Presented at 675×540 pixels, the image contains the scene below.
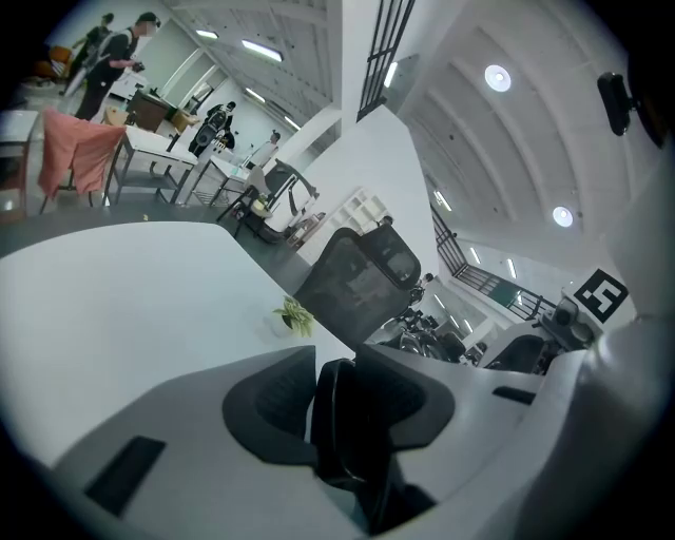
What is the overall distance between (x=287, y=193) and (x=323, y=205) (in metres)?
1.309

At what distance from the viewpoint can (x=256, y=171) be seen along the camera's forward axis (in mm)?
1601

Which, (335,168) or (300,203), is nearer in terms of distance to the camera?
(300,203)

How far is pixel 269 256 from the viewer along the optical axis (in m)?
2.106

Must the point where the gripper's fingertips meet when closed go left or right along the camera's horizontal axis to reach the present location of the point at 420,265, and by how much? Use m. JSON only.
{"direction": "right", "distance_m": 0.412}

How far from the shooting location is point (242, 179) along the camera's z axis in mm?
1788

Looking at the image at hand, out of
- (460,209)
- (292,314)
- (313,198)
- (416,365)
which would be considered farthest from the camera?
(460,209)

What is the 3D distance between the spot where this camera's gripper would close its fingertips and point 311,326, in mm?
229

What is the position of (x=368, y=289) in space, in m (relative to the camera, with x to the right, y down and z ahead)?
(0.161, 0.118, 0.736)

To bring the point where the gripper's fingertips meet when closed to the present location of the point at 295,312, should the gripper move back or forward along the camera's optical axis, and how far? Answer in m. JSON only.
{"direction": "forward", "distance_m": 0.202}

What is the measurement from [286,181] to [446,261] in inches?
218.77

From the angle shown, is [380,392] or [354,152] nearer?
[380,392]

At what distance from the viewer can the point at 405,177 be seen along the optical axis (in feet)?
10.009

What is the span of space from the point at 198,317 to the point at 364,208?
3.281 metres

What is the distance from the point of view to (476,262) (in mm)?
6226

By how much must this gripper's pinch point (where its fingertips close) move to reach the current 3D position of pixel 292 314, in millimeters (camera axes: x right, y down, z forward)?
(-91, 47, 195)

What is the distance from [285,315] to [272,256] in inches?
79.96

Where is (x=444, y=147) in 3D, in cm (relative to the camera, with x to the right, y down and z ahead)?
(391.7, -418.3, 424.8)

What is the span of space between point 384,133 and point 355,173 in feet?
3.873

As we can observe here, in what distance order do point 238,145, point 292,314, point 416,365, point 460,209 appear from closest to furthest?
point 416,365 → point 292,314 → point 238,145 → point 460,209

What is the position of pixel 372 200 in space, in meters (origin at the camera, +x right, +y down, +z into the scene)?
(0.789, -1.309, 3.112)

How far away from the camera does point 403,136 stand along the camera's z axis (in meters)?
2.821

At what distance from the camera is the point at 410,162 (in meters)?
2.967

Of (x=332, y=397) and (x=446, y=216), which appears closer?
(x=332, y=397)

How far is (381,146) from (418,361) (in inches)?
156.13

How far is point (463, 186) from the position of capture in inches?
189.67

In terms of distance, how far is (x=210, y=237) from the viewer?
0.352 metres
